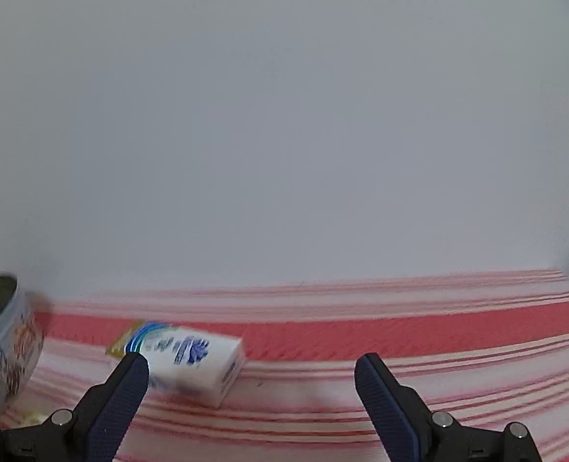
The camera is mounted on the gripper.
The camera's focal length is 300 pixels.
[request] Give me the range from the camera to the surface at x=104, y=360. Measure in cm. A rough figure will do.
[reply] 22
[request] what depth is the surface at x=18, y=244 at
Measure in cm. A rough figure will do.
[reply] 29
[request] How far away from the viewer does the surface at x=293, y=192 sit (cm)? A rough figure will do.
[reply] 29
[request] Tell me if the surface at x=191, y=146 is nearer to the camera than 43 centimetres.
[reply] Yes
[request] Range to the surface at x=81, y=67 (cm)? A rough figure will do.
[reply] 23
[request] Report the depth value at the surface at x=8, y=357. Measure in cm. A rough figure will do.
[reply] 17
